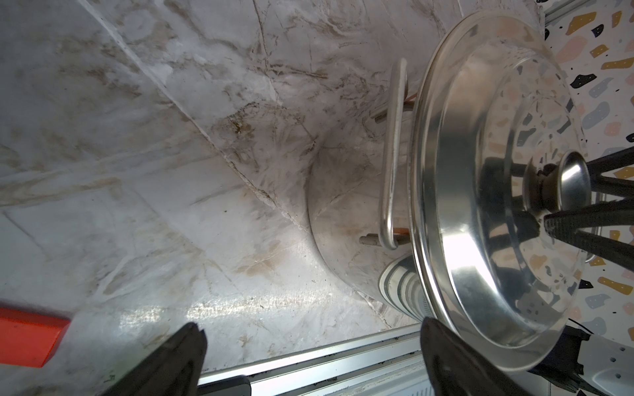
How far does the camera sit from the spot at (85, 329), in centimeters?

18.5 cm

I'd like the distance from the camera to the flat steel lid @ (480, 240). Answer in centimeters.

13.3 cm

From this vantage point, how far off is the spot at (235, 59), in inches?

9.4 in

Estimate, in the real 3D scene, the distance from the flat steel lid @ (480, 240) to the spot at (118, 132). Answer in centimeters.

29.0 cm

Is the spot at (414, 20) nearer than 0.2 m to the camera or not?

no

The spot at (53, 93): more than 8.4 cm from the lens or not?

yes

